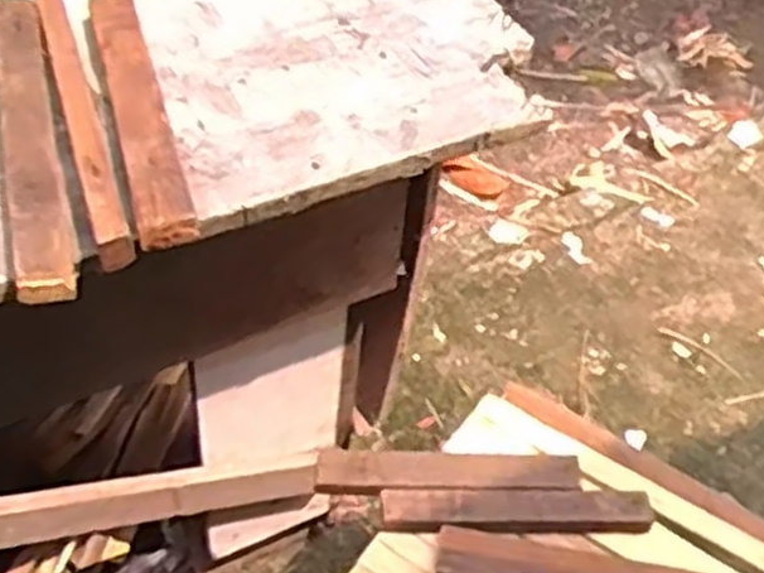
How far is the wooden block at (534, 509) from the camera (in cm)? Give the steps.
Edges: (380, 511), (653, 511)
Physical span ≈ 24.3 cm
Span in the image = 653 - 380 = 273 px
Focal length ≈ 970 px
Distance = focal length · physical span / span in the image = 970 · 24.3 / 273 = 86.3 cm
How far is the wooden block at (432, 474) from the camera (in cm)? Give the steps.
Edges: (316, 471), (581, 477)
Physical span ≈ 24.6 cm
Span in the image = √((581 - 316)² + (477 - 471)²) = 265 px
Distance = focal length · physical span / span in the image = 970 · 24.6 / 265 = 90.0 cm
